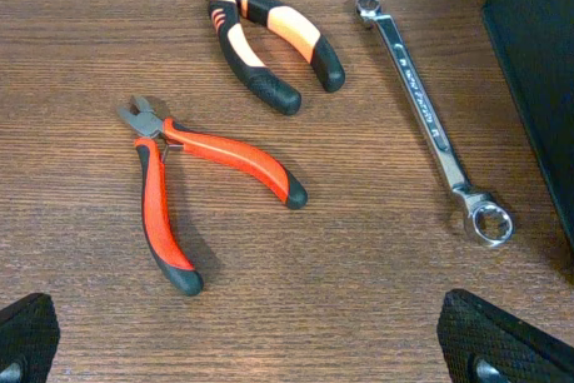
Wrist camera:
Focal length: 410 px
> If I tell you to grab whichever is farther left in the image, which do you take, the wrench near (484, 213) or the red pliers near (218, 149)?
the red pliers
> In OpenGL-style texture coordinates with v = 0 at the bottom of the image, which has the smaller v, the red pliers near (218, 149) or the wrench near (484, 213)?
the wrench
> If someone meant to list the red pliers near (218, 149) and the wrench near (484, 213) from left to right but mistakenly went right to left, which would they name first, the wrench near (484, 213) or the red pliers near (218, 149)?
the wrench
